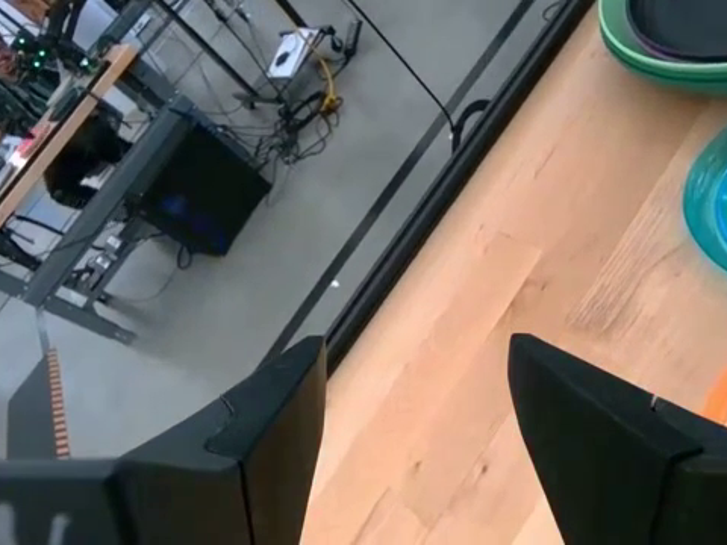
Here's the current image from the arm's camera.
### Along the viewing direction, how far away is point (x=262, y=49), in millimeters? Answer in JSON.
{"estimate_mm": 3349}

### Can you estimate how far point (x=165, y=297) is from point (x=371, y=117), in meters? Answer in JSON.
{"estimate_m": 1.588}

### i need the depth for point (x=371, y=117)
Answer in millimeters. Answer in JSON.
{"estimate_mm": 2601}

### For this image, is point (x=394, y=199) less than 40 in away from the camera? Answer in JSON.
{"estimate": false}

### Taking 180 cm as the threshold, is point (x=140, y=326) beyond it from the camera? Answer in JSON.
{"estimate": true}

